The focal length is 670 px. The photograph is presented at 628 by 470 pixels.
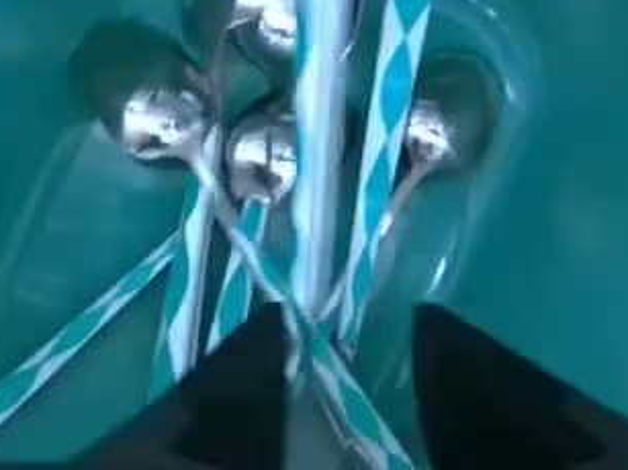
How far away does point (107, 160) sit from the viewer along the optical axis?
0.726 ft

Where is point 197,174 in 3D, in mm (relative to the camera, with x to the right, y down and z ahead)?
(-38, -20, 216)

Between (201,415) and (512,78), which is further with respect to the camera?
(512,78)

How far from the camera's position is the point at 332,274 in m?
0.23

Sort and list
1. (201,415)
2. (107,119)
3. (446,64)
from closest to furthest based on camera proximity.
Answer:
(201,415) < (107,119) < (446,64)

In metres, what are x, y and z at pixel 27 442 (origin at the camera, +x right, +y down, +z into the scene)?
(-0.095, 0.069, 0.217)

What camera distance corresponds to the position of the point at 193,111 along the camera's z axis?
21.5cm

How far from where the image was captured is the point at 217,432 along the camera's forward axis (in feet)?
0.21

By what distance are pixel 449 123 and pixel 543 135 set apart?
33mm

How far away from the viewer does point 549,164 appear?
228 millimetres

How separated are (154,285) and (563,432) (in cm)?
17.6

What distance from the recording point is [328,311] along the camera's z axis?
22.5cm

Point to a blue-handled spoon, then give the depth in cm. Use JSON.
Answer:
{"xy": [328, 92], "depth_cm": 21.6}

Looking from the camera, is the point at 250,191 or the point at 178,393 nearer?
the point at 178,393

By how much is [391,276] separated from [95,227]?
104mm

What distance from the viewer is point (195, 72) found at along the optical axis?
218 mm

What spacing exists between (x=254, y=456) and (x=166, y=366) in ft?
0.49

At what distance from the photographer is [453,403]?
0.09m
